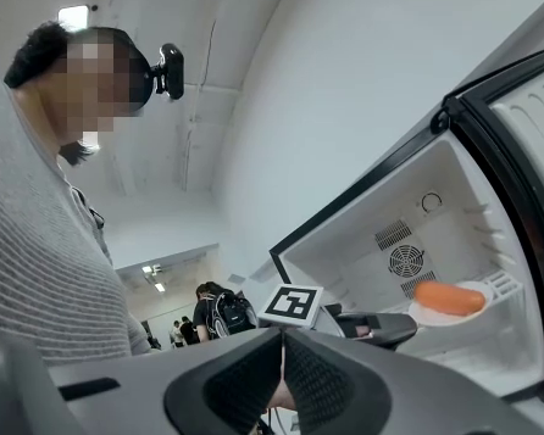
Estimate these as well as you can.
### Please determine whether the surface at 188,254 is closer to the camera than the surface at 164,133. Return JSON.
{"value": false}

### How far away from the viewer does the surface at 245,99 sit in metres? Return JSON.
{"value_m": 1.71}

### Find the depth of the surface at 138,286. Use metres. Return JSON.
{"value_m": 3.74}

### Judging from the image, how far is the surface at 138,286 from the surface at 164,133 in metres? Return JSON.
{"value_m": 3.72}

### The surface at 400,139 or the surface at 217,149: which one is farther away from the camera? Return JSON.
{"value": "surface at 217,149"}

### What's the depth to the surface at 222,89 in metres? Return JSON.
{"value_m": 1.65}

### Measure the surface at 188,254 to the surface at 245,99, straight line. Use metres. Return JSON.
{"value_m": 2.06}

